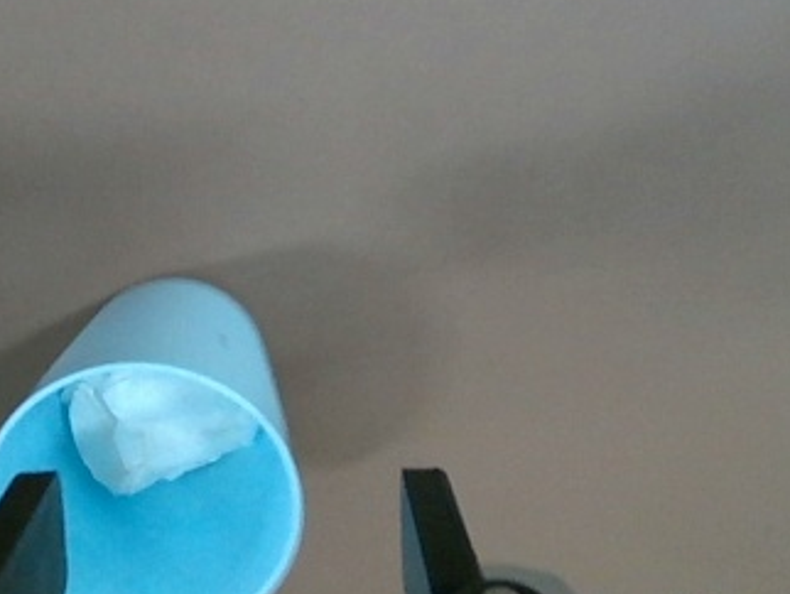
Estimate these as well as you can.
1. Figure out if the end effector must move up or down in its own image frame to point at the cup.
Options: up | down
down
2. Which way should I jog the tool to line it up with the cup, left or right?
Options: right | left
left
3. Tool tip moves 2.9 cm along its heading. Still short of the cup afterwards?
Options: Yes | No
Yes
